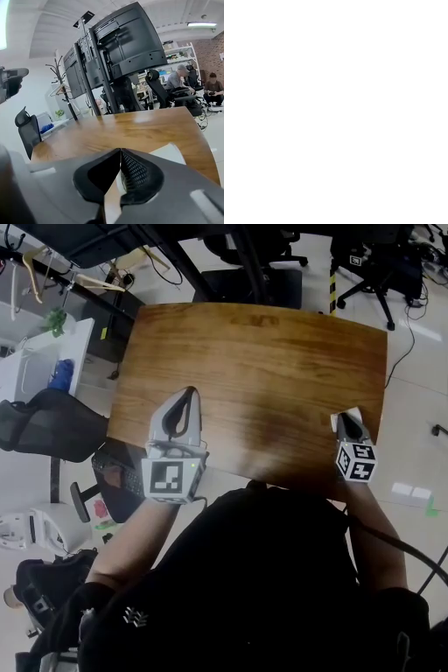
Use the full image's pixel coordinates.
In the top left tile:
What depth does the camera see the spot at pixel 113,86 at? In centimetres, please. 110.1 cm
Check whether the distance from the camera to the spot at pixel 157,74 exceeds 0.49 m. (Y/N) Y
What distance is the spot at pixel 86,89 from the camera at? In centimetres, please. 62.0 cm
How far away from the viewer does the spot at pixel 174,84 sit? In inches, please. 44.4 in
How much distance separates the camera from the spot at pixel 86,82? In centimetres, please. 61.0 cm
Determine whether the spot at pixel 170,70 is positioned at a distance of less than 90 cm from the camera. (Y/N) N
